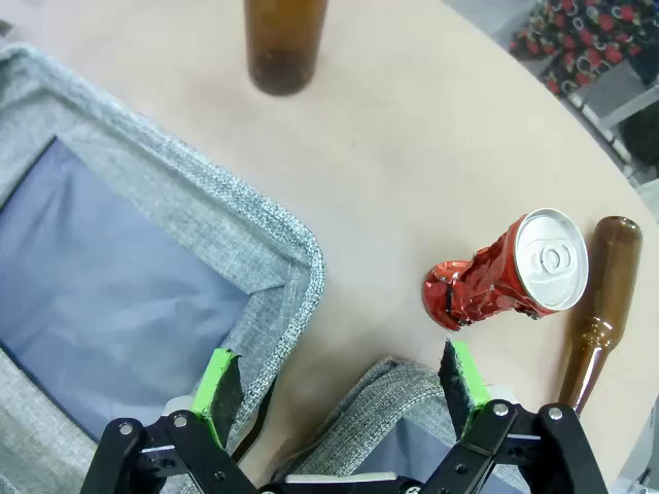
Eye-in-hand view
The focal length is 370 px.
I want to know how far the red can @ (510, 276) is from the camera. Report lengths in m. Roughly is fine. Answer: 0.16 metres
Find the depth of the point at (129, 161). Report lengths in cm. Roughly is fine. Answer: 23 centimetres
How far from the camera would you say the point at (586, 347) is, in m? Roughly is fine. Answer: 0.26 metres
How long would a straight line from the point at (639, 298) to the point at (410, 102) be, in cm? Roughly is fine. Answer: 33 centimetres
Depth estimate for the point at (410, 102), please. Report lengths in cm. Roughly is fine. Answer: 29 centimetres
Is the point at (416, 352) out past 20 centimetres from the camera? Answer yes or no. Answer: Yes
